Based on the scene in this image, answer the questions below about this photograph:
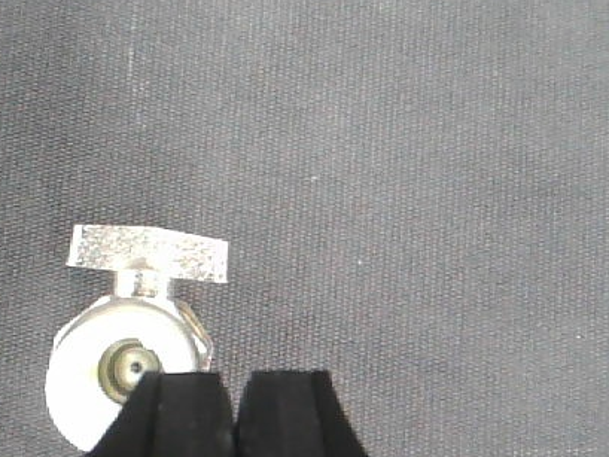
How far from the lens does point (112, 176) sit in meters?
0.269

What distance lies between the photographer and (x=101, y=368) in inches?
7.26

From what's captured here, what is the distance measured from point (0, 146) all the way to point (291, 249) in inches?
4.52

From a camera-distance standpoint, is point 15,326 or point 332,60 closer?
point 15,326

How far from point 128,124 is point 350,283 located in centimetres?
10.3

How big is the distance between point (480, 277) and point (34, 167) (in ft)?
0.561

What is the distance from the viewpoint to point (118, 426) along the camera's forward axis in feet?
0.292

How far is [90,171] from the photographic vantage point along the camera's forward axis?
0.879 feet

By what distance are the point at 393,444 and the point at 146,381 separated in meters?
0.192

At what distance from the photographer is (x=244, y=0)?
28.1 cm

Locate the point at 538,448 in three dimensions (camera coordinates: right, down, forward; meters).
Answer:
(0.084, 0.080, 0.282)

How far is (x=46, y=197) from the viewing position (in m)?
0.265

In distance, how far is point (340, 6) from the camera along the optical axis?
286mm

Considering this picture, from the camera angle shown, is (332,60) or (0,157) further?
(332,60)

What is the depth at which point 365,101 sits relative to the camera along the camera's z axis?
284 mm

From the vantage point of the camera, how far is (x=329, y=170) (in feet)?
0.921

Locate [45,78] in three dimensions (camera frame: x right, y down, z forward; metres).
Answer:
(-0.097, -0.056, 0.266)

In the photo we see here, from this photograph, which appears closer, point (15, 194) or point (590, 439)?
point (15, 194)

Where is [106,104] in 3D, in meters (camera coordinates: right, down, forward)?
(-0.074, -0.047, 0.270)

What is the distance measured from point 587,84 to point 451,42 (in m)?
0.053
